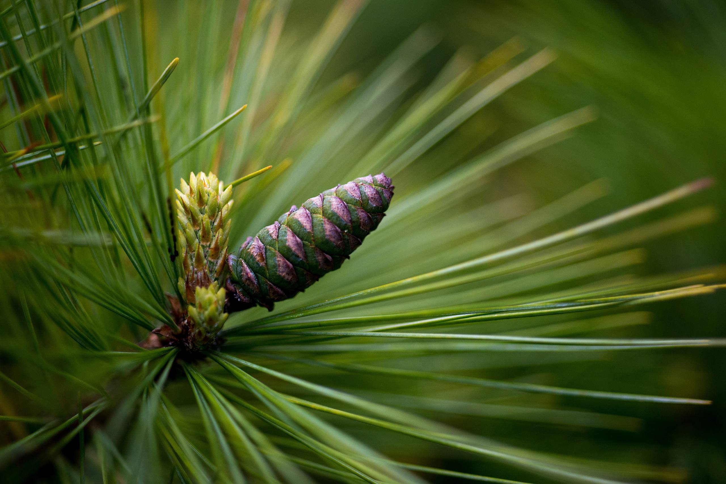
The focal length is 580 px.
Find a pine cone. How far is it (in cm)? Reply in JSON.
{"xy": [306, 243], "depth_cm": 9.5}
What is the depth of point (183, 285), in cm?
10.1
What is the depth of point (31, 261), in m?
0.082
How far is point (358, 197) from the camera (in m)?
0.095
